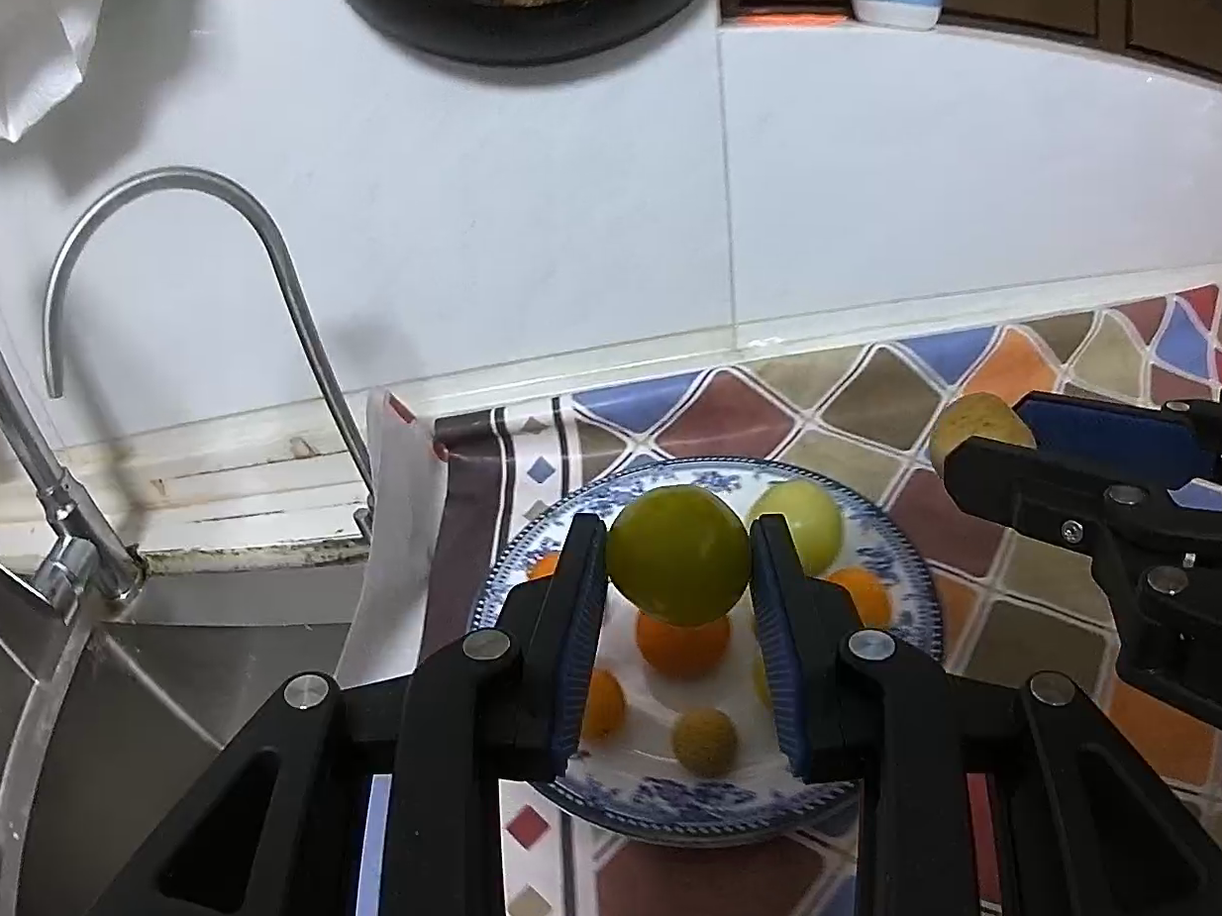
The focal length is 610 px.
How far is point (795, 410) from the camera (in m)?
0.386
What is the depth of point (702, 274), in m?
0.365
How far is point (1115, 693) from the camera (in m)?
0.195
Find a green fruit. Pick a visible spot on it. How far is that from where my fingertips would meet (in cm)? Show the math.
Where the fingertips would meet: pixel (676, 535), depth ≈ 13.1 cm
Green fruit: pixel (675, 551), depth ≈ 10.7 cm
Ahead = object depth - fingertip depth = 10.7 - 13.1 = -2.4 cm
Right of the fingertips ≈ 0.0 cm
Down from the fingertips ≈ -0.3 cm
Straight-line distance = √(ahead² + right² + down²) = √((-2.4)² + 0.0² + (-0.3)²) = 2.4 cm
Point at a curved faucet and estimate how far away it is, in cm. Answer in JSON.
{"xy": [241, 197], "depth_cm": 19.2}
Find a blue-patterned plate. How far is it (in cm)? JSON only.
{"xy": [626, 783], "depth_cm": 19.3}
